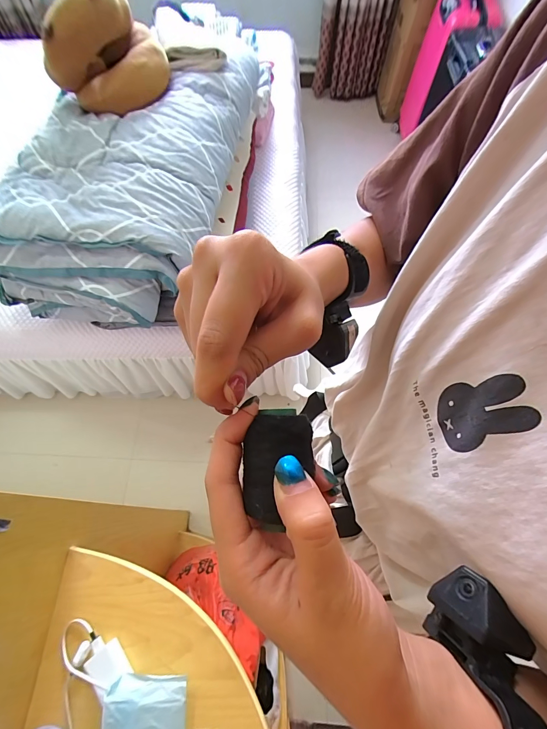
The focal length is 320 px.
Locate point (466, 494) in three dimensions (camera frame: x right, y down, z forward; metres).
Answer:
(0.108, 0.075, 0.181)

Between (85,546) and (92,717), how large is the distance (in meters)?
0.223

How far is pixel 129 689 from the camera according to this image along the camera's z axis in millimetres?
389

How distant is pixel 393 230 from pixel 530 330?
0.166 m

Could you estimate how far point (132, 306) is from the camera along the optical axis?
803 mm

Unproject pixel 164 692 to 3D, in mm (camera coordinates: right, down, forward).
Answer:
(-145, 434, 389)

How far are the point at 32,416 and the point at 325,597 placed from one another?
5.142 feet

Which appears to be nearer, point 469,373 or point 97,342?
point 469,373

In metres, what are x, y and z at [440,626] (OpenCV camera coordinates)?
(0.097, 0.154, 0.181)

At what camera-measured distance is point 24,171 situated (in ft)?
2.583

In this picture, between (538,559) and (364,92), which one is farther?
(364,92)

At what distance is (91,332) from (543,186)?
113.2cm

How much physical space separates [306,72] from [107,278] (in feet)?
6.363

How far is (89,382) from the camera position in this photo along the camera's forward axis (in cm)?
123.3

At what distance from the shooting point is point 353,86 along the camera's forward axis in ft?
6.727

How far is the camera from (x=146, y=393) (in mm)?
1341

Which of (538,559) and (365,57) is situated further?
(365,57)

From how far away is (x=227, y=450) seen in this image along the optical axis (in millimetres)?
142

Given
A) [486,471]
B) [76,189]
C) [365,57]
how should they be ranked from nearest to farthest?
1. [486,471]
2. [76,189]
3. [365,57]

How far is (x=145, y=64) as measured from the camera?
84.1 centimetres

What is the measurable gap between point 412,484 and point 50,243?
880 millimetres

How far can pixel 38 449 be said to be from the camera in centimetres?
122.8

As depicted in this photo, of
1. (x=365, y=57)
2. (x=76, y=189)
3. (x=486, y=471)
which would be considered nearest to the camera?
(x=486, y=471)
